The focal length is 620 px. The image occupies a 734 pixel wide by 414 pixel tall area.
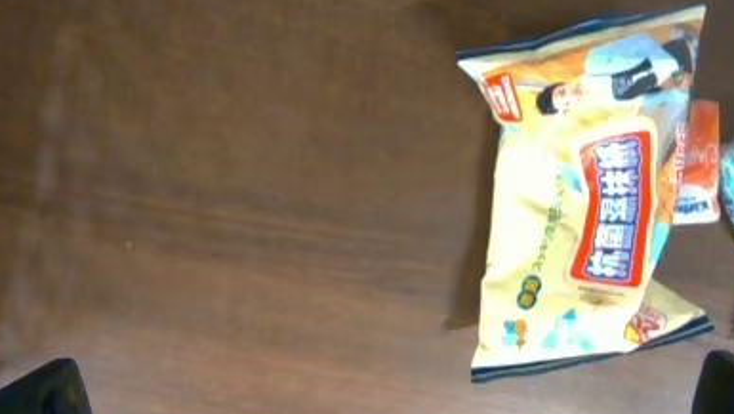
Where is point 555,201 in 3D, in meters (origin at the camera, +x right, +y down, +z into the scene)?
(0.111, -0.003, 0.359)

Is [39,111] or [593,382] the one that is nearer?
[39,111]

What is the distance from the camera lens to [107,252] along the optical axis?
38.3cm

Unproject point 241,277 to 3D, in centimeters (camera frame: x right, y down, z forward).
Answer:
(-7.7, 4.3, 38.9)

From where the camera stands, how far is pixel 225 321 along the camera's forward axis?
39.1cm

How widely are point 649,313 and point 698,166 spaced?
0.10 m

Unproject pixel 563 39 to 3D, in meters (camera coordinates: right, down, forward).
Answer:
(0.109, -0.093, 0.334)

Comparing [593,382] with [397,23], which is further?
[593,382]

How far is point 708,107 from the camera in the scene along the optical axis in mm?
368

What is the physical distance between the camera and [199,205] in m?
0.38

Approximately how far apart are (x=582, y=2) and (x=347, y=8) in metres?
0.15

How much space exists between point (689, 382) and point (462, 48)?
0.27m

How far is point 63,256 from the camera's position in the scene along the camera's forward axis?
38.2 cm

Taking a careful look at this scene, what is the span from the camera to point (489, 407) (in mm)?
405

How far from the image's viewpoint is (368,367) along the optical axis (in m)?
0.40

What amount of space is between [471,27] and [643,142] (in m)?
0.13

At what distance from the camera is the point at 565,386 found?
40.5 cm

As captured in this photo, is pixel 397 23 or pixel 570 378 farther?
pixel 570 378

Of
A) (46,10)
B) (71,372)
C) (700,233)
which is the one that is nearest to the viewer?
(71,372)

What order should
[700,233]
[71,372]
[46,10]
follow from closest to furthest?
[71,372] → [46,10] → [700,233]

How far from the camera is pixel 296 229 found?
1.270 ft

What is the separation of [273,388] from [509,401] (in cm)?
15.2

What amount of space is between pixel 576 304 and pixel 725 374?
0.26m
